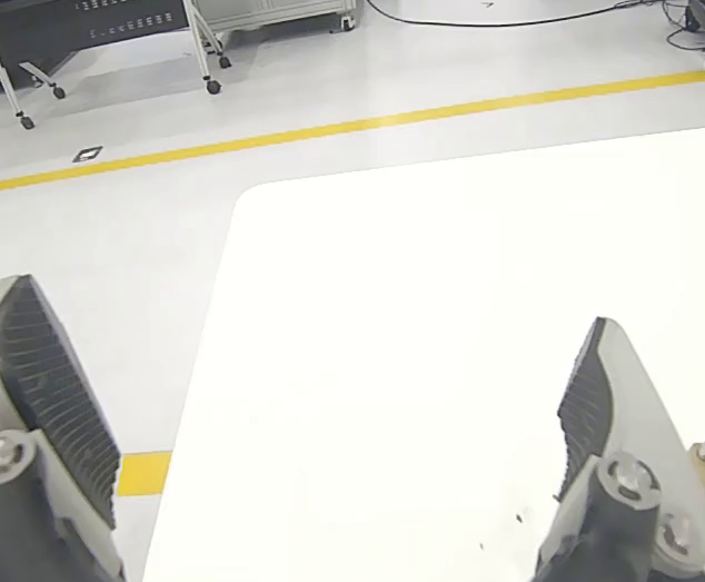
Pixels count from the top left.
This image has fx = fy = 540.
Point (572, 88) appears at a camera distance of 85.4 inches.
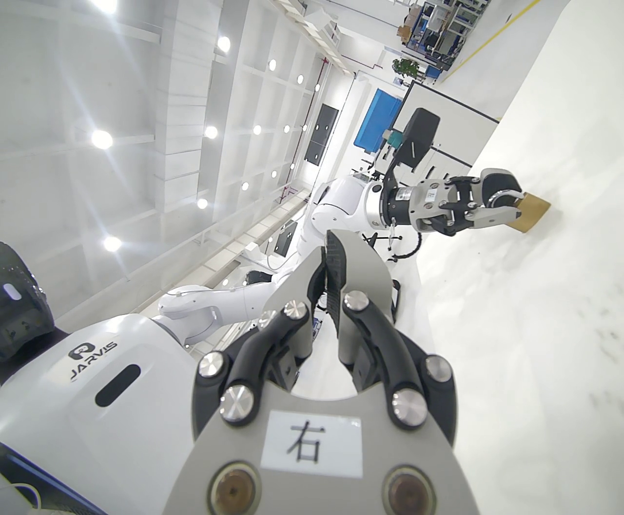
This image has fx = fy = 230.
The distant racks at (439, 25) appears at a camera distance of 159.1 inches.
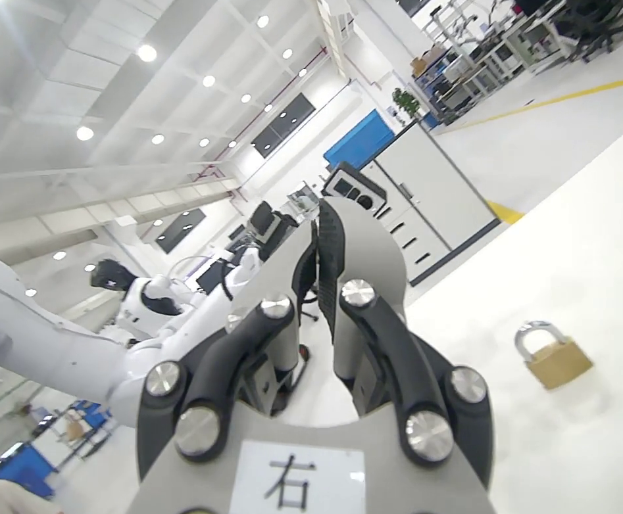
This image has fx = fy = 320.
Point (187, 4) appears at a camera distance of 128.5 inches.
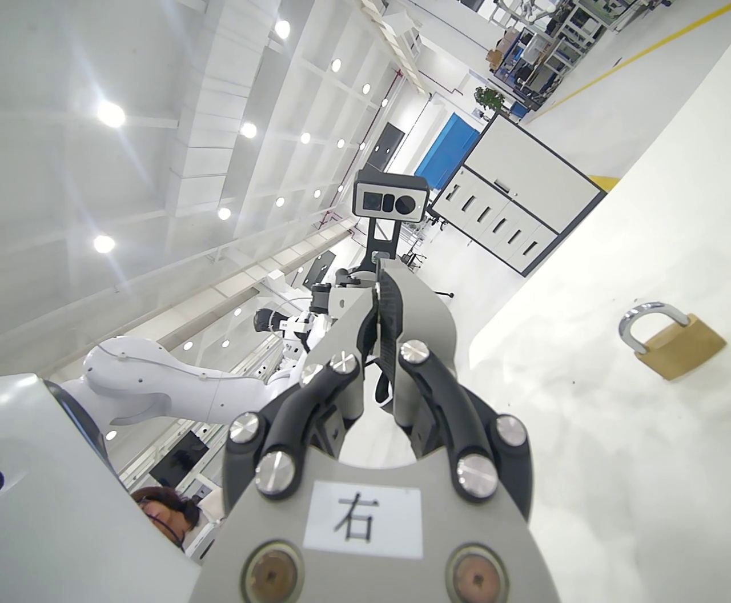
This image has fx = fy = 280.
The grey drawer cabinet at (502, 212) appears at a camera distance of 63.5 inches.
